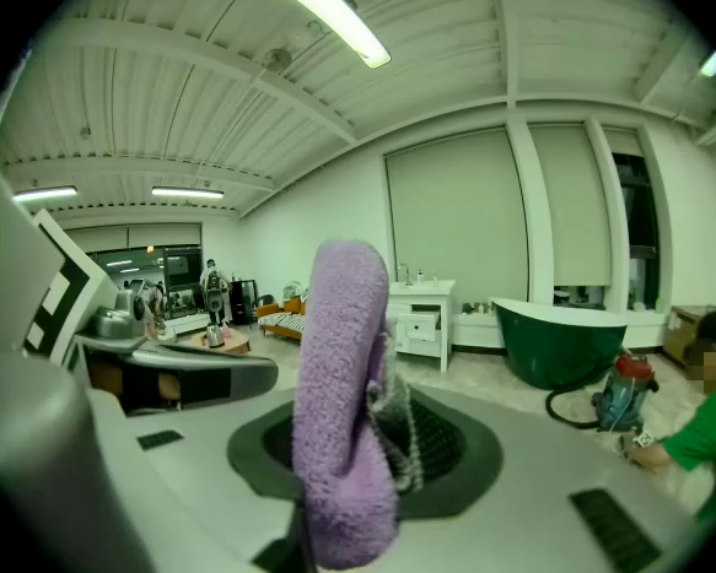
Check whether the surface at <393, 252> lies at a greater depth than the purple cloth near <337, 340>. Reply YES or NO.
YES.
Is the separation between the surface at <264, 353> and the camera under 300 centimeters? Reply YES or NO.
YES.
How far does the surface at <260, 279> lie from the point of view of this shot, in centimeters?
404.6 centimeters.
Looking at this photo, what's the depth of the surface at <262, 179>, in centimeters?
293.0 centimeters.
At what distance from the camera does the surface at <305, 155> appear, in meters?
2.481 meters.
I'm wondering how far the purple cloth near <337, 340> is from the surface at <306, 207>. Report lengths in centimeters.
327.5 centimeters.
